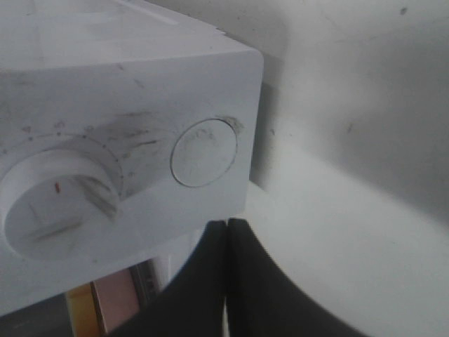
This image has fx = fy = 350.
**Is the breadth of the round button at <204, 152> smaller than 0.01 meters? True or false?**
false

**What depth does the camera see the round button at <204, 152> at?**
Approximately 15.8 centimeters.

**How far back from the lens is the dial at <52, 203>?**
Approximately 11.2 centimeters.

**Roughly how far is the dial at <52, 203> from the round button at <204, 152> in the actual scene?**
The distance is about 6.7 centimeters.

